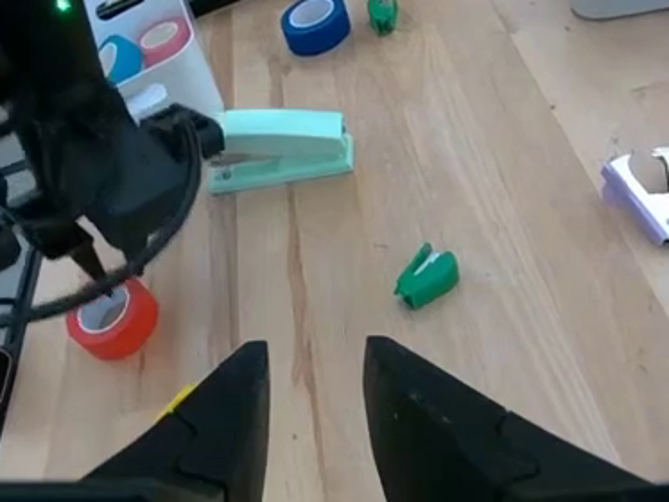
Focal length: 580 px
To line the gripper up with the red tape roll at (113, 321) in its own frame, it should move 0.110 metres left and 0.123 metres down.
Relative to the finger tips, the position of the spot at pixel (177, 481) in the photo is lower.
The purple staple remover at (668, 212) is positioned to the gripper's right.
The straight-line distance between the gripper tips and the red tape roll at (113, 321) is 0.311 metres.
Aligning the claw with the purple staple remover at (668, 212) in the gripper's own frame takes 0.209 metres right and 0.028 metres down.
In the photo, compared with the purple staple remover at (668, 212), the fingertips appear lower.
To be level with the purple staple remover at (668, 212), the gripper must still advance 0.203 metres.
